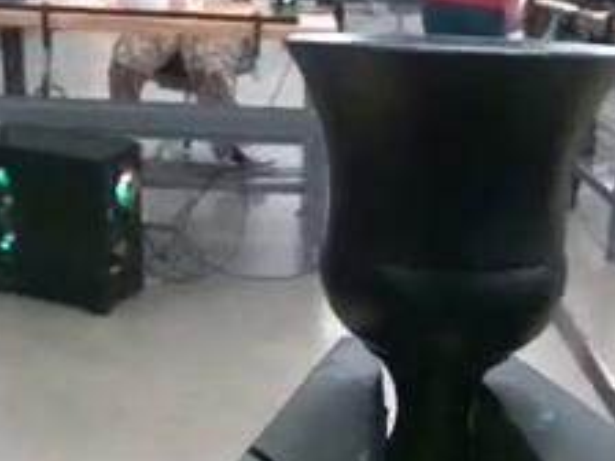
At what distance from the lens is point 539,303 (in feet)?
0.304

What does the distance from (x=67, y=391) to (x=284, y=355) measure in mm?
603

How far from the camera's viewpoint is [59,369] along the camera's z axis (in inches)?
95.09

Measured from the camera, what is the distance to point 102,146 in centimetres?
266.4

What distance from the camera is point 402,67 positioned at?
0.270 ft

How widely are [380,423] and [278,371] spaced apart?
241.9 cm

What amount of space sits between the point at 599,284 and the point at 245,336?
1.318 metres

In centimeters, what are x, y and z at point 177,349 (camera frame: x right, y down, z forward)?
(-36.4, 33.7, 254.1)

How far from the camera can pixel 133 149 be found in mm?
2686

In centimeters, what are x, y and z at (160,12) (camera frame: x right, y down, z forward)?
(-45.0, -67.8, 277.0)

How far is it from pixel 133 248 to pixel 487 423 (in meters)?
2.766

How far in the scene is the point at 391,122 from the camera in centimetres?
8.5

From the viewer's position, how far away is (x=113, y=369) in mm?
2429

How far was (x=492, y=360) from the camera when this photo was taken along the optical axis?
0.306 feet

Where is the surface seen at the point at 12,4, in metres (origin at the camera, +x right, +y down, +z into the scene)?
(-0.945, -0.731, 2.891)

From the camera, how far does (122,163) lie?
103.93 inches
